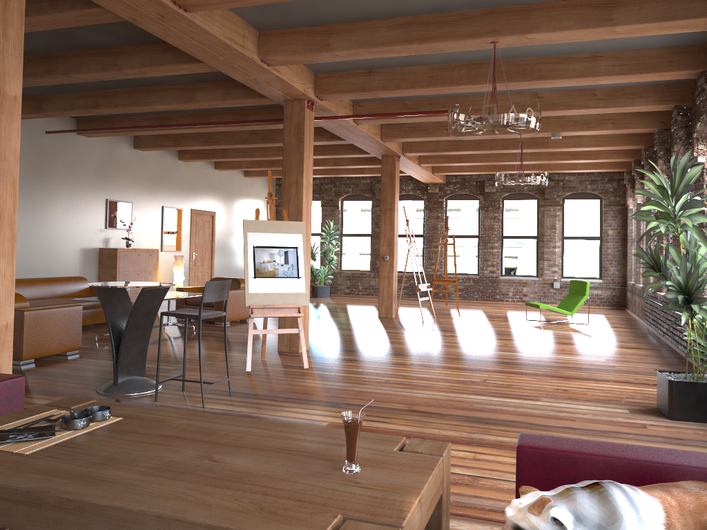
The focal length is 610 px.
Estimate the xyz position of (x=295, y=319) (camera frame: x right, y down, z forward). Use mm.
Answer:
(-697, 997, 7397)

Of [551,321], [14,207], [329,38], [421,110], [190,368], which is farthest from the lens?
[551,321]

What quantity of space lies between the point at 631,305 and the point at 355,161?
272 inches

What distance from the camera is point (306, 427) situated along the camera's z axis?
2.39 m

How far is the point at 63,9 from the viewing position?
4.94m

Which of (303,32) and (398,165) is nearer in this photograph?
(303,32)

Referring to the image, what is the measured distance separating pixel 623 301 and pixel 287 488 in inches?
575

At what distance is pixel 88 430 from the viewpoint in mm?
2284

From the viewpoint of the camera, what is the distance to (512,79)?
667 cm

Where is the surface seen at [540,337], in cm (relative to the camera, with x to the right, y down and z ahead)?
(287, 153, 935)

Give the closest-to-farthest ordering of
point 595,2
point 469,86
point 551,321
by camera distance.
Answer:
point 595,2, point 469,86, point 551,321

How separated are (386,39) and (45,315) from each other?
15.0ft

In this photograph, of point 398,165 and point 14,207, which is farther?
point 398,165

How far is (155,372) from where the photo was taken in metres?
6.07

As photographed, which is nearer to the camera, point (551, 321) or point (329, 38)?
point (329, 38)

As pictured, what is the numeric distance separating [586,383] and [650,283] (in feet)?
4.93

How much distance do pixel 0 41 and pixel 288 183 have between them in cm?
428

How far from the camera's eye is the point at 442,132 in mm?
9857

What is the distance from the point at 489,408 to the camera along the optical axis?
495cm

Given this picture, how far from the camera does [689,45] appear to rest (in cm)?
613

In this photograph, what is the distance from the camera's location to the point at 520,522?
1.60 m

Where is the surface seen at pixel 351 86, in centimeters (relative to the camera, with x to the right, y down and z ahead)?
(-3, -178, 726)

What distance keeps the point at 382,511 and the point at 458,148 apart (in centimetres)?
1007
